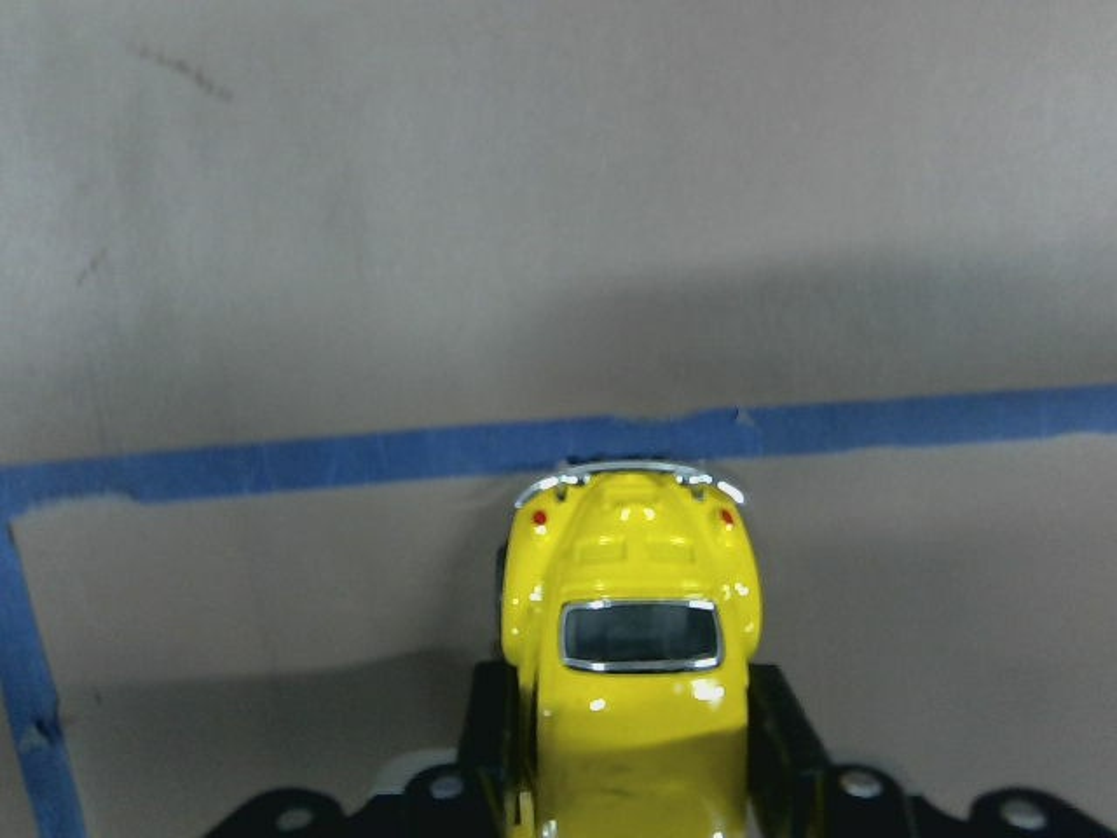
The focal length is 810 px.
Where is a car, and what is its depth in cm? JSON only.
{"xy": [630, 585], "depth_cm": 13.1}
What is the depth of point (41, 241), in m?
0.146
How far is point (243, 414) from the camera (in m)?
0.153
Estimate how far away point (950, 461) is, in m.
0.159
